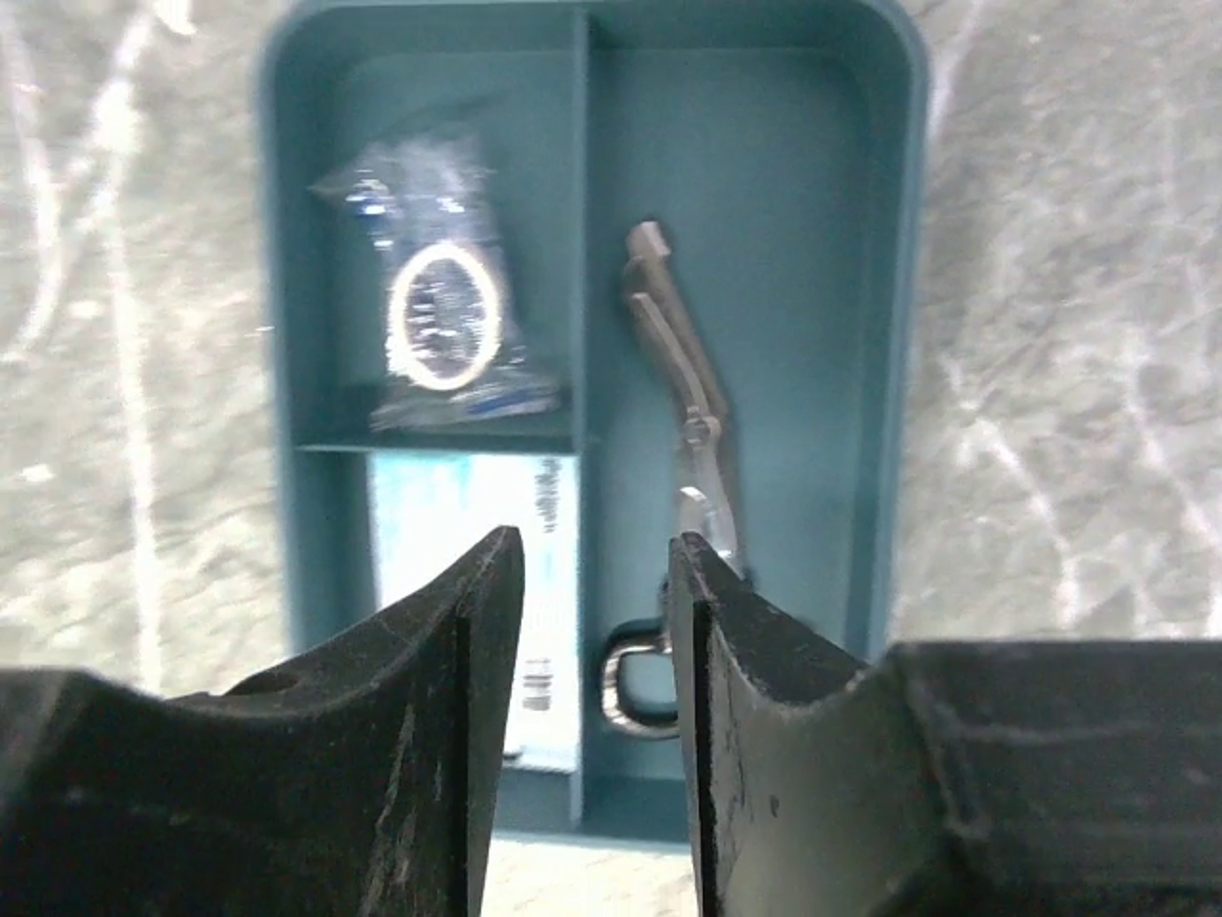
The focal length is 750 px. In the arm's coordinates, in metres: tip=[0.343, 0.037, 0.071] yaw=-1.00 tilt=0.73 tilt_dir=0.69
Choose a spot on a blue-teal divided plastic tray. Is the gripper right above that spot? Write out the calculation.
Blue-teal divided plastic tray: at (753, 125)
Spot straight below the gripper: (638, 477)
Error right in the image ≈ 0.029 m
Error up in the image ≈ 0.094 m
Image right, in the arm's axes = (cos(yaw), sin(yaw)) = (cos(-1.00), sin(-1.00)) = (0.540, -0.841)
Image up, in the arm's axes = (-sin(yaw), cos(yaw)) = (0.841, 0.540)
Move = error right × image right + error up × image up = 0.029 × (0.540, -0.841) + 0.094 × (0.841, 0.540) = (0.095, 0.026) m
New position = tip + move = (0.343, 0.037) + (0.095, 0.026) = (0.438, 0.063) m
Distance to move = √(0.095² + 0.026²) = 0.098 m
Lined up (within 0.02 m)? 0.098 ≥ 0.02, so no
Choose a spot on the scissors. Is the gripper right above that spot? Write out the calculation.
Scissors: at (707, 472)
Spot straight below the gripper: (638, 477)
Error right in the image ≈ 0.019 m
Error up in the image ≈ 0.002 m
Image right, in the arm's axes = (cos(yaw), sin(yaw)) = (cos(-1.00), sin(-1.00)) = (0.540, -0.841)
Image up, in the arm's axes = (-sin(yaw), cos(yaw)) = (0.841, 0.540)
Move = error right × image right + error up × image up = 0.019 × (0.540, -0.841) + 0.002 × (0.841, 0.540) = (0.012, -0.015) m
New position = tip + move = (0.343, 0.037) + (0.012, -0.015) = (0.355, 0.022) m
Distance to move = √(0.012² + (-0.015)²) = 0.019 m
Lined up (within 0.02 m)? 0.019 < 0.02, so yes
